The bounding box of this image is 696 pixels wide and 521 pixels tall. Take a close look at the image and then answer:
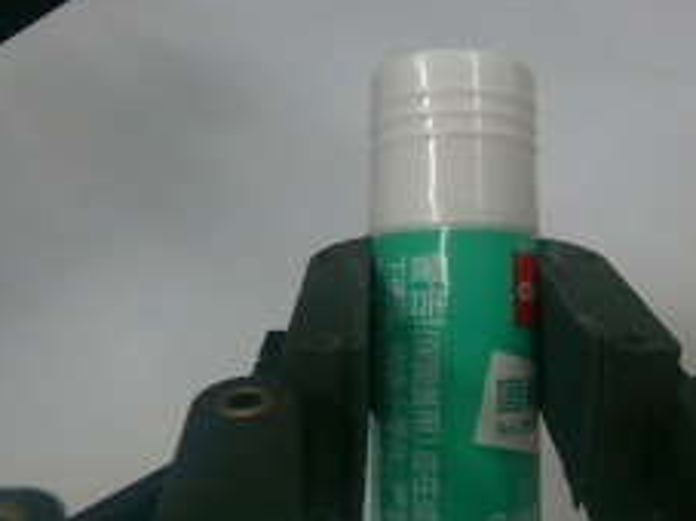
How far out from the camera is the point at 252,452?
0.187 feet

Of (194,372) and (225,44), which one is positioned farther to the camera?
(225,44)

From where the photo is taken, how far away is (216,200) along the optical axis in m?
0.263

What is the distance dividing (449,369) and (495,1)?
25.4cm

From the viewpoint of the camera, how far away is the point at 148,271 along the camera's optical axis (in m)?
0.251

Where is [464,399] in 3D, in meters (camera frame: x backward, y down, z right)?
(-0.080, 0.017, 0.014)

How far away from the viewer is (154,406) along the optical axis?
21.9 centimetres

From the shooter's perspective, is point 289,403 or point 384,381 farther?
point 384,381

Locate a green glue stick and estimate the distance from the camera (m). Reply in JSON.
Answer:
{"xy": [452, 396], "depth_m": 0.080}

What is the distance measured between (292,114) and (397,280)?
21.1 centimetres

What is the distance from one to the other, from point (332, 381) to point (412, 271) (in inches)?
0.78

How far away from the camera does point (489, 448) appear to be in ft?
0.261

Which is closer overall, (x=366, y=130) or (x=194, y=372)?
(x=194, y=372)

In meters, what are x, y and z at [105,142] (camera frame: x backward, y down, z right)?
(-0.297, -0.051, -0.105)

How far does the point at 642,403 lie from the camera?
0.066 meters

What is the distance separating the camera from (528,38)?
0.274 metres

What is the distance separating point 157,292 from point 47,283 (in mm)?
47

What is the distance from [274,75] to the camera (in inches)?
11.69
